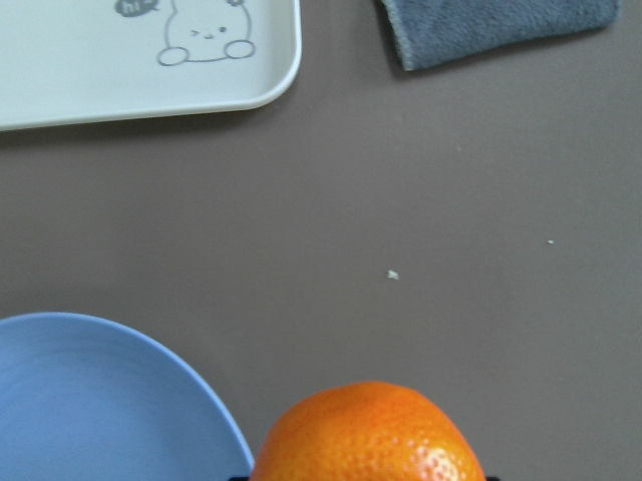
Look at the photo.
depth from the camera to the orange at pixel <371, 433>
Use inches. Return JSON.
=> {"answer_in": 4.8}
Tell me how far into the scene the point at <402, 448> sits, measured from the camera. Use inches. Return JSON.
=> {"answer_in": 4.6}
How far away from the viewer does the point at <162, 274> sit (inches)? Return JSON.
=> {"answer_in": 10.4}
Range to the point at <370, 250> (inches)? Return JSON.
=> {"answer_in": 10.0}
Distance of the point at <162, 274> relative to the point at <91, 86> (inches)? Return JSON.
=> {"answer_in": 5.0}
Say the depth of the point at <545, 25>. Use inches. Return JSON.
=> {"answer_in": 9.9}
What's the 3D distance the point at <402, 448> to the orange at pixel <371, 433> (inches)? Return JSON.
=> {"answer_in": 0.3}
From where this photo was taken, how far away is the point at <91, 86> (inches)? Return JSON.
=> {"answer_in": 11.2}
